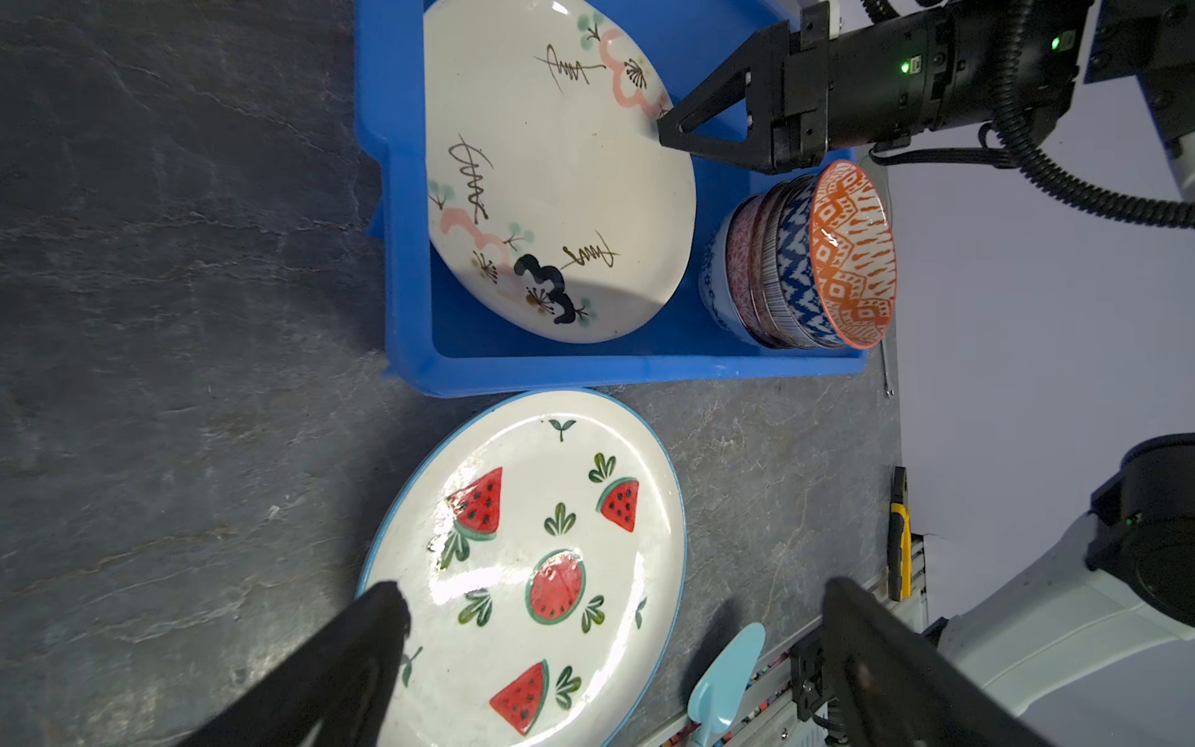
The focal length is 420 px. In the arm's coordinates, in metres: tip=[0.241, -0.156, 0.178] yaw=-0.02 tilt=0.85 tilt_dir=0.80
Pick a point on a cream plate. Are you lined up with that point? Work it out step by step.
Cream plate: at (529, 546)
Where the gripper would land if it went straight down: (420, 509)
Gap right in the picture: about 0.063 m
Gap up in the picture: about -0.029 m
Picture right, in the arm's axes = (cos(yaw), sin(yaw)) = (cos(-0.02), sin(-0.02)) = (1.000, -0.020)
Picture up, in the arm's axes = (-sin(yaw), cos(yaw)) = (0.020, 1.000)
Move = gap right * picture right + gap up * picture up = 0.063 * (1.000, -0.020) + (-0.029) * (0.020, 1.000) = (0.062, -0.030) m
New position = tip + move = (0.241, -0.156) + (0.062, -0.030) = (0.303, -0.186) m
Distance to move = sqrt(0.062^2 + (-0.030)^2) = 0.069 m
Lined up (within 0.02 m)? 0.069 >= 0.02, so no
